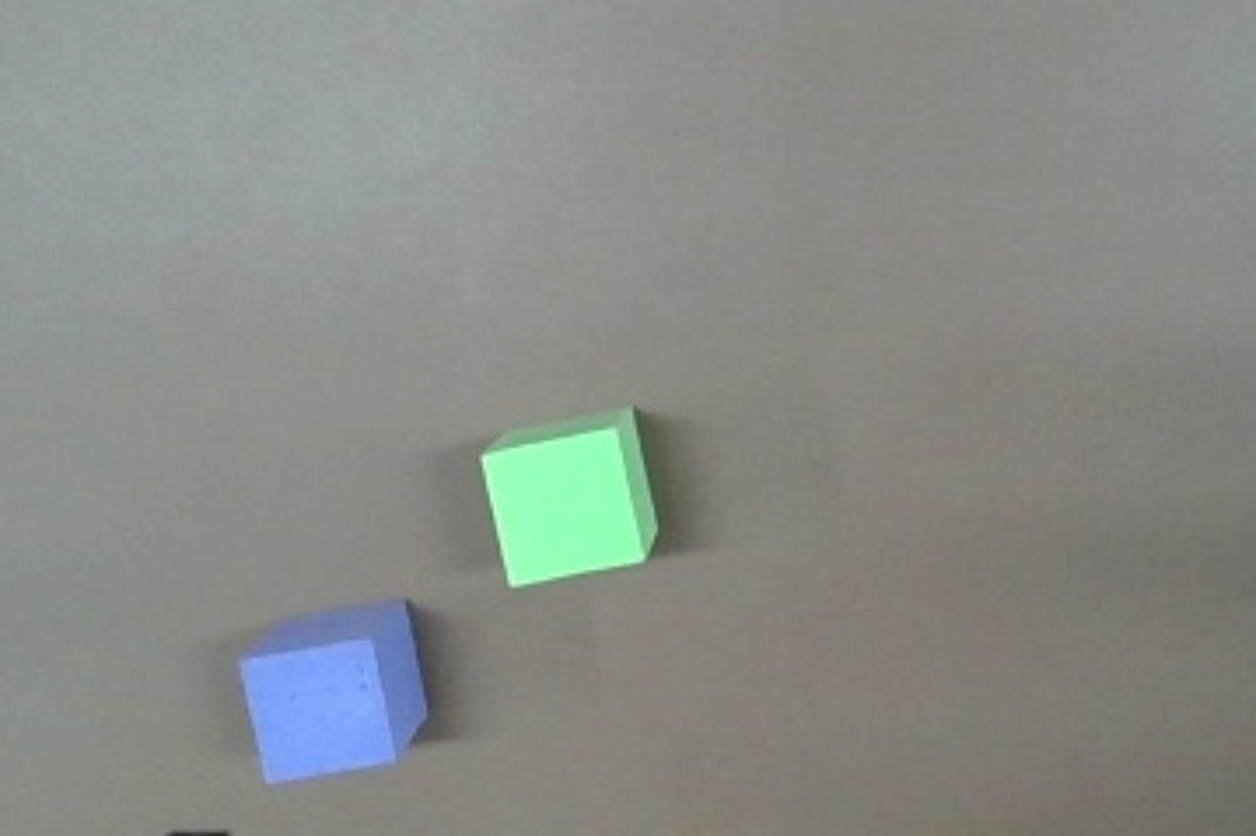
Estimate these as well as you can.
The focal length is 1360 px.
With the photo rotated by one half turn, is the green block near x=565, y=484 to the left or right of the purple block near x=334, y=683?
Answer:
Left
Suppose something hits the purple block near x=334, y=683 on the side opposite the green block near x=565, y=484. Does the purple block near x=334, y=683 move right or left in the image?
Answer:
Right
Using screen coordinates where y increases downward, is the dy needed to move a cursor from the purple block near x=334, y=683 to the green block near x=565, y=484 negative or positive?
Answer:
Negative
